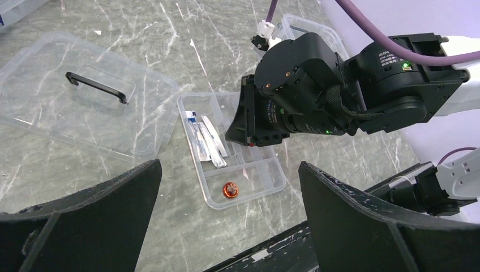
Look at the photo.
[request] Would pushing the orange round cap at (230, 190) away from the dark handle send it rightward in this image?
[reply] yes
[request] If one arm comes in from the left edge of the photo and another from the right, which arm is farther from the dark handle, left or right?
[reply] right
